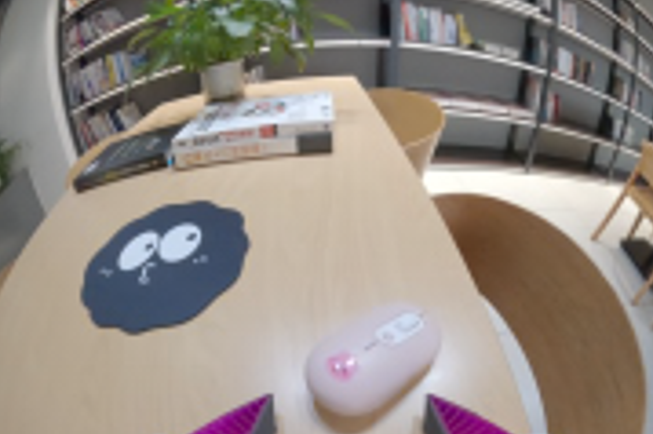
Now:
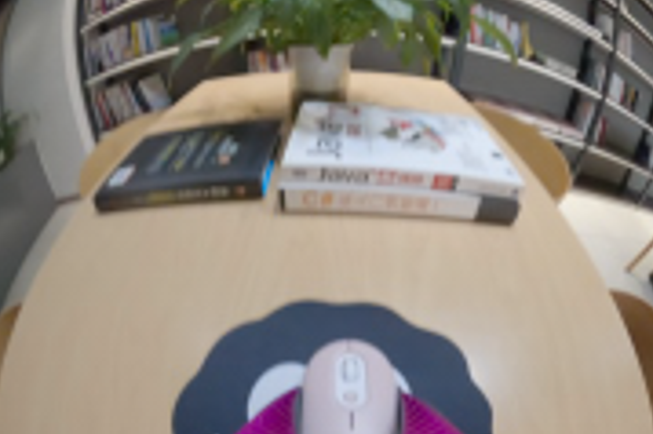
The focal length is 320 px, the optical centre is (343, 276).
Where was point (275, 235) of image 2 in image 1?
[166, 181]
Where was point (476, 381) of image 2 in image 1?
[245, 230]
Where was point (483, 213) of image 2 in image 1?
[303, 147]
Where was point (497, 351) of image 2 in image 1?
[273, 216]
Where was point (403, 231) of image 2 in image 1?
[242, 167]
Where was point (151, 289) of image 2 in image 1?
[96, 218]
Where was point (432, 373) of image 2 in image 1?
[219, 227]
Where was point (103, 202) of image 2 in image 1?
[79, 184]
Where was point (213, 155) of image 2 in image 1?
[145, 146]
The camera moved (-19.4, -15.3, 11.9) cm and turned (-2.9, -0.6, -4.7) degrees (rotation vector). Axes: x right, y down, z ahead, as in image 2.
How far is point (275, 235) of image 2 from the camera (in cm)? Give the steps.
In image 1: (166, 181)
Lens distortion: too large to triangulate
Depth by eye ≈ 30.9 cm
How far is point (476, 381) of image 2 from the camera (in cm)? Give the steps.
In image 1: (245, 230)
Lens distortion: too large to triangulate
Depth by eye ≈ 21.5 cm
